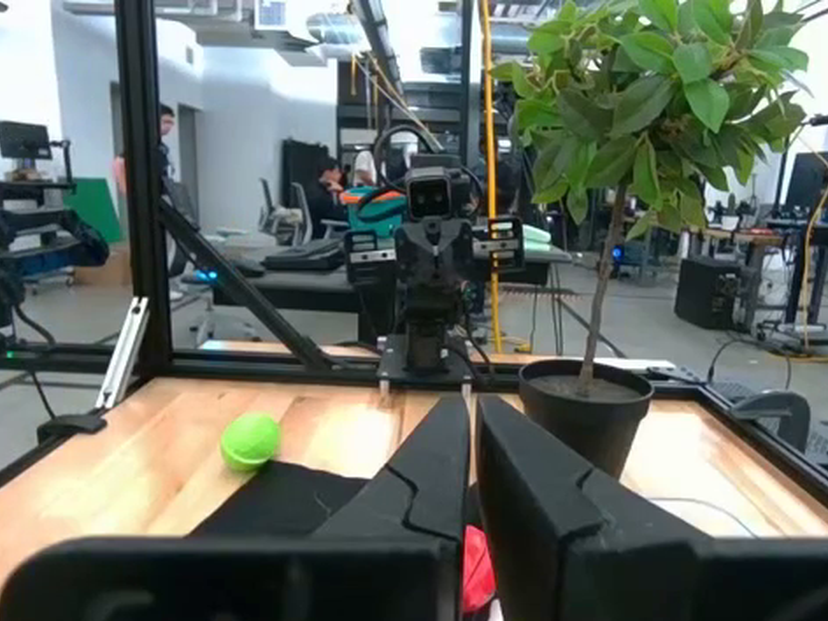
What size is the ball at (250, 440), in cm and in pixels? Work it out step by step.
True size ≈ 5.4 cm
Edge pixels: (250, 413), (250, 471)
Size in pixels = 471 − 413 = 58 px
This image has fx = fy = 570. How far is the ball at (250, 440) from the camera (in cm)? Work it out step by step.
Depth = focal length × true size ÷ size in pixels = 570 × 5.4 ÷ 58 = 53.1 cm
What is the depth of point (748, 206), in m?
4.554
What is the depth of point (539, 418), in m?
0.501
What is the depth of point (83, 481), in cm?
49.4
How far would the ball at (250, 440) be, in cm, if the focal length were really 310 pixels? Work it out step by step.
Depth = focal length × true size ÷ size in pixels = 310 × 5.4 ÷ 58 = 28.9 cm
